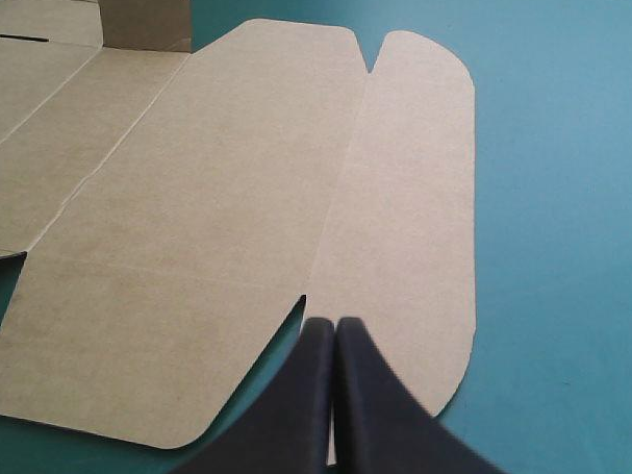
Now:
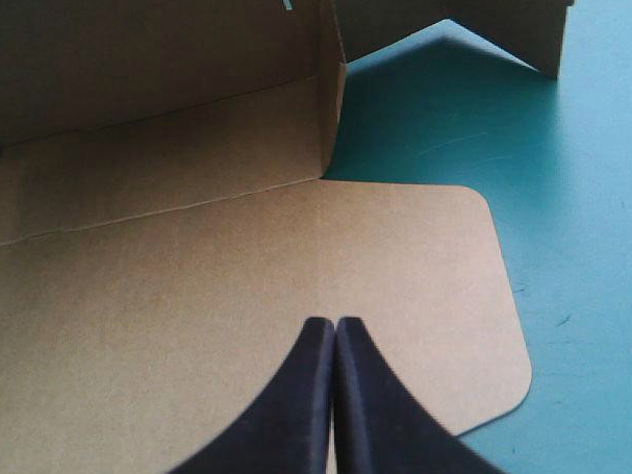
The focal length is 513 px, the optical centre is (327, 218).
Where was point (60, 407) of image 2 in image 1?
out of view
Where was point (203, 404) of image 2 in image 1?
[90, 344]
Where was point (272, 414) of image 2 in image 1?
on the gripper
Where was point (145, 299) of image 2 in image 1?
[47, 253]
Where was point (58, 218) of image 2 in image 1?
out of view
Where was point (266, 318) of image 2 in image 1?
[164, 282]
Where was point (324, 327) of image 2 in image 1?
on the gripper
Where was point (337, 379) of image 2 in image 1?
on the gripper
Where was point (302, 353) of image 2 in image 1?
on the gripper
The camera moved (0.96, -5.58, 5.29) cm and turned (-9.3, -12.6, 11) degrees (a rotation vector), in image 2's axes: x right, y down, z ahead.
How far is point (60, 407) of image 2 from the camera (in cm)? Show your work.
Match in image 1: out of view, so can't triangulate
Estimated depth: about 28.4 cm
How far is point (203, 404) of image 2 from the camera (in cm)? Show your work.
Match in image 1: (90, 344)
Lens distortion: small
With the camera's turn undone = (90, 344) rotated by (9.3, 12.6, -11) degrees = (238, 281)
Parallax in y = 281 - 404 = -123 px
Pixels from centre = 281 - 218 = 63 px
Depth = (focal length * move down - pixels from centre * move ahead) / parallax = (513 * (-5.58) - 63 * 5.29) / (-123) = (-2862.54 - 333.27) / (-123) = -3195.81 / (-123) = 26.0 cm
